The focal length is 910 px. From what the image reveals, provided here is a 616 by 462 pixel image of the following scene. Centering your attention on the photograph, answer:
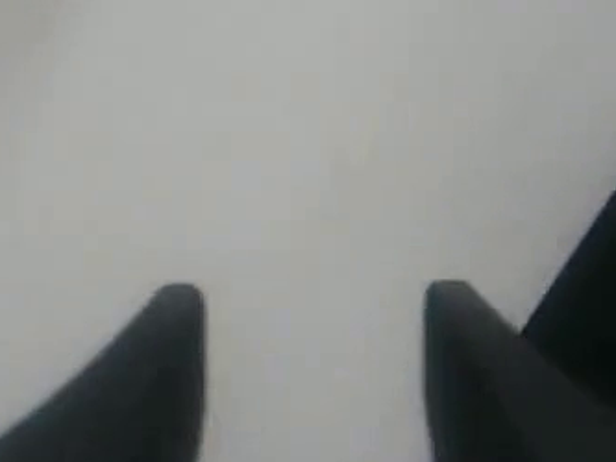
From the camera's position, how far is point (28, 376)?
0.984ft

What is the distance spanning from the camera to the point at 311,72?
29.2cm

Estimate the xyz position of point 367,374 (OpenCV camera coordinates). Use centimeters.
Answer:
(2.1, 5.0, 32.0)

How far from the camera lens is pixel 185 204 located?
11.65 inches

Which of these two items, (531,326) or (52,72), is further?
(531,326)

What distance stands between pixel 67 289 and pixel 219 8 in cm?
10.2

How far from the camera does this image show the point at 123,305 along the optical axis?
300 mm

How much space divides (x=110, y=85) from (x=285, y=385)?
0.384 ft

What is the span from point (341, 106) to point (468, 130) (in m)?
0.045

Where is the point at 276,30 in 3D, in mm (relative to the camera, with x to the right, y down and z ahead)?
(-10, -64, 287)

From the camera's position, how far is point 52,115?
28.3cm

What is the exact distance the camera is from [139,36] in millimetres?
282

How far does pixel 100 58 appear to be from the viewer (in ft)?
0.923

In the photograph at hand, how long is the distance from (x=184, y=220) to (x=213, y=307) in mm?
31

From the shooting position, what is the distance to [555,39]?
0.302 metres

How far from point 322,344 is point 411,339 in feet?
0.103

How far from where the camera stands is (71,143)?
0.286 m

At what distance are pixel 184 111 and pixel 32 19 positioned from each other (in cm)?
5.3

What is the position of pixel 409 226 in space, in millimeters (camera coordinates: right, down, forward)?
(35, -2, 310)
